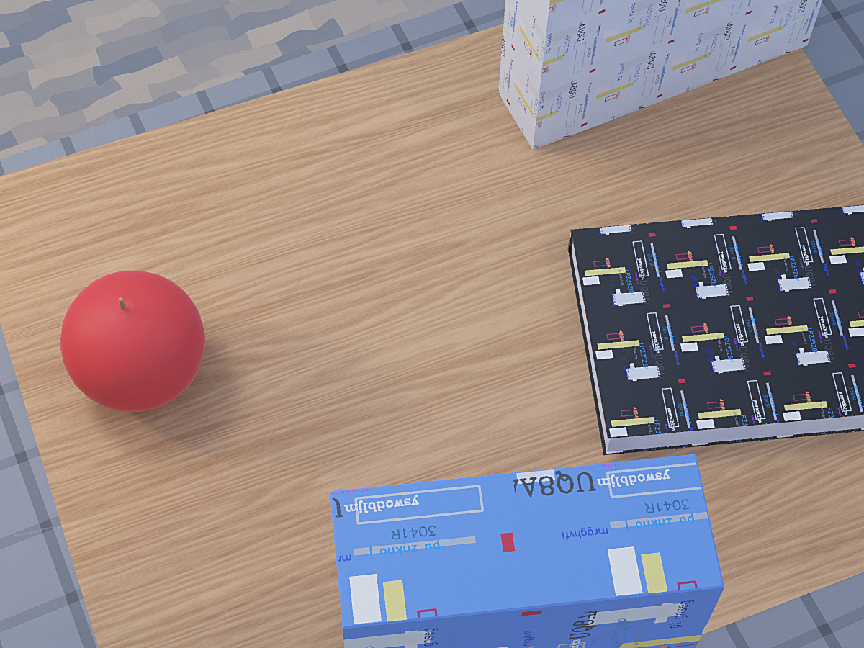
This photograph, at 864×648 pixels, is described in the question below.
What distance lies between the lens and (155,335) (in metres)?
0.918

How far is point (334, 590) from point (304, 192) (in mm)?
269

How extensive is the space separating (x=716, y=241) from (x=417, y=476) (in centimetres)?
23.7

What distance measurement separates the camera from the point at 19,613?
91.2 cm

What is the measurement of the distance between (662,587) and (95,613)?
1.209 feet

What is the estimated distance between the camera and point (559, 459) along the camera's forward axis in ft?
3.154

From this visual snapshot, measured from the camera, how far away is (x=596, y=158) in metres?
1.067

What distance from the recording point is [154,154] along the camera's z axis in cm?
106.4

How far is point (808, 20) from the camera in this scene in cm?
108.7

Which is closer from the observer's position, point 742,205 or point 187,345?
point 187,345

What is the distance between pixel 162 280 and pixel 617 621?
36.8 cm

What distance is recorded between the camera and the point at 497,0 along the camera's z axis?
113.1cm

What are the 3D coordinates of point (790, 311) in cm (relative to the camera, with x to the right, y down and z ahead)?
(21.5, -0.8, 98.5)

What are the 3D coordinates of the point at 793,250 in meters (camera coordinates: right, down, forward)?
(0.222, -0.045, 1.006)

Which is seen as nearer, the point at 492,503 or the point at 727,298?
the point at 492,503

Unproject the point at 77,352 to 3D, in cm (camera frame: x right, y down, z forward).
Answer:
(-19.9, 1.6, 92.1)

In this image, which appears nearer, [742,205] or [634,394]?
[634,394]

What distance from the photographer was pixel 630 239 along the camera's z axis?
1.009 m

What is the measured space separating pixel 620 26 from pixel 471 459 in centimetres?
27.7

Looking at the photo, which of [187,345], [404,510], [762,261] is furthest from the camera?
[762,261]

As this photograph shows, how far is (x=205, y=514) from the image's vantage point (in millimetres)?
942

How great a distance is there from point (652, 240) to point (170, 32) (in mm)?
1143

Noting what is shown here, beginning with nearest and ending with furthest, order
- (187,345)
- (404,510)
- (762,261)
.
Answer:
(404,510), (187,345), (762,261)
